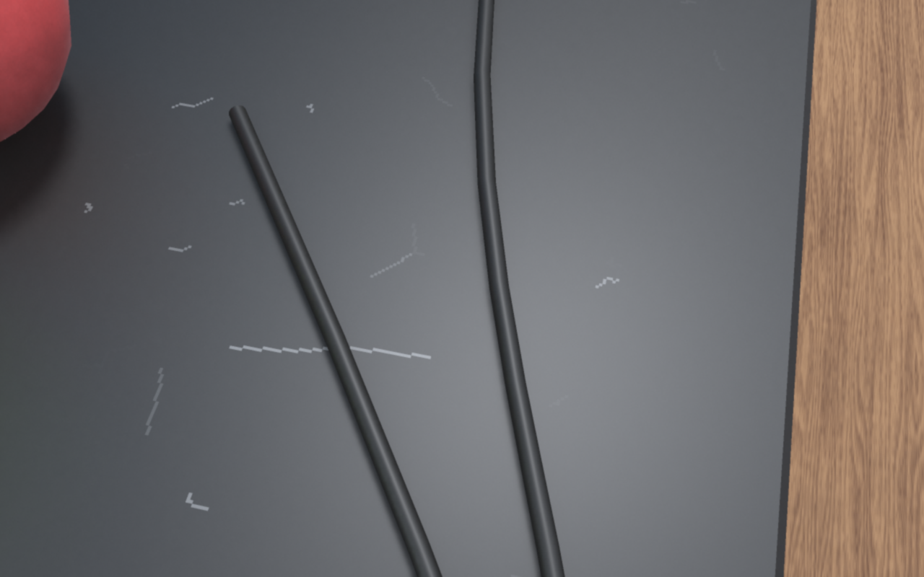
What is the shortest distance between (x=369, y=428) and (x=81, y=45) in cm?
13.1

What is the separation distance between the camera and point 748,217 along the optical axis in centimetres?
23.1

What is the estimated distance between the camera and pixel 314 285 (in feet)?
0.71

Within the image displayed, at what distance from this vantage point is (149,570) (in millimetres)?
187

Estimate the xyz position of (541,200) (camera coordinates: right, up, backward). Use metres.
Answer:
(0.018, 0.019, -0.233)

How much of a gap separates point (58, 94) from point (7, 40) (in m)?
0.04

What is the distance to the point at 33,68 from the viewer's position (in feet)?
0.72

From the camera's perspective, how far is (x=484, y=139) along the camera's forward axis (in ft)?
0.78

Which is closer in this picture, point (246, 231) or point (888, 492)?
point (246, 231)

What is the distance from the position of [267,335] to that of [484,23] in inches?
3.86

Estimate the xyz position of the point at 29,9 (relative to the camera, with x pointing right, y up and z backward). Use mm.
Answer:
(-88, 57, -213)

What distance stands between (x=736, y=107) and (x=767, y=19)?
33 mm

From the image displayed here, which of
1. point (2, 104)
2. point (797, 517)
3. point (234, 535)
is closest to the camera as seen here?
point (234, 535)

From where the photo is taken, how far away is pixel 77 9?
0.27 m

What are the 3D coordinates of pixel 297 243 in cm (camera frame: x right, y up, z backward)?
(-3.5, 1.0, -22.2)

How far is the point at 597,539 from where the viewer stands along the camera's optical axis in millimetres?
190

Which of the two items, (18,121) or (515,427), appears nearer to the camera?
(515,427)

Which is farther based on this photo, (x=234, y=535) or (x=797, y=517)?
(x=797, y=517)

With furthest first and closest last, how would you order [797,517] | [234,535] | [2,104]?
[797,517]
[2,104]
[234,535]

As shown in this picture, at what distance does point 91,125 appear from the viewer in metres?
0.24

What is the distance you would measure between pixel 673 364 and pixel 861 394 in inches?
33.85

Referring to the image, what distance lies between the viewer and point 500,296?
21.4 cm

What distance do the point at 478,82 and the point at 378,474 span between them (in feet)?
0.33
